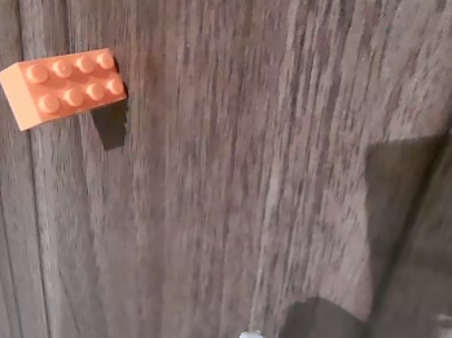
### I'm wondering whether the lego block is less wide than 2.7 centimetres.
Yep.

